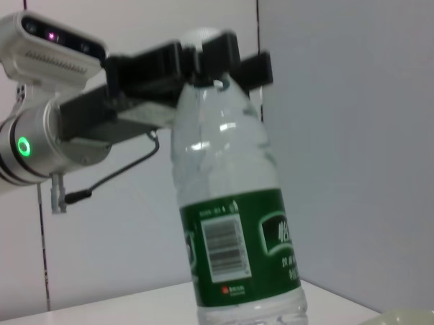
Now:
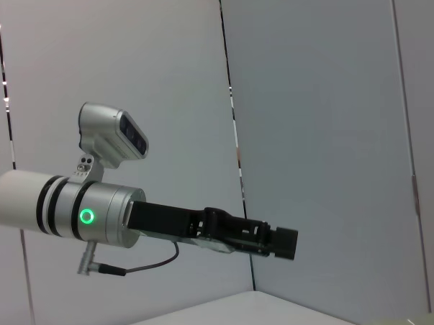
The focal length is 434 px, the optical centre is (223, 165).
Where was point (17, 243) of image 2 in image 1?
[34, 203]
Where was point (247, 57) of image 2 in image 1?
[279, 24]
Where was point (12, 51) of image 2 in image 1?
[35, 5]
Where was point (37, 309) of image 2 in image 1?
[51, 270]
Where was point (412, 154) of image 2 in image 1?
out of view
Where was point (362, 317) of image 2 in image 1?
[381, 303]
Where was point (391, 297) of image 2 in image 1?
[414, 285]
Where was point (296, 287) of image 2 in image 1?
[313, 267]
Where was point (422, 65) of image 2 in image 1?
out of view
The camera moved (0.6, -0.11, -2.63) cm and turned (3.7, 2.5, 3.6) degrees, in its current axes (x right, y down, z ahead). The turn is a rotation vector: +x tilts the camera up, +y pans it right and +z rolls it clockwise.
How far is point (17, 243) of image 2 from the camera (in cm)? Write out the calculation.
Same point in image 1: (34, 203)
Lens distortion: small
With the camera's turn undone = (34, 203) rotated by (-3.7, -2.5, -3.6) degrees = (13, 245)
Disparity in x = 13 − 17 = -4 px, too small to triangulate
Estimated depth ≈ 69.3 cm
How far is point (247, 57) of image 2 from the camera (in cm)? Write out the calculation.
Same point in image 1: (279, 24)
Lens distortion: small
With the camera's turn undone = (279, 24) rotated by (-3.7, -2.5, -3.6) degrees = (251, 52)
Disparity in y = 52 − 57 = -5 px, too small to triangulate
Estimated depth ≈ 79.7 cm
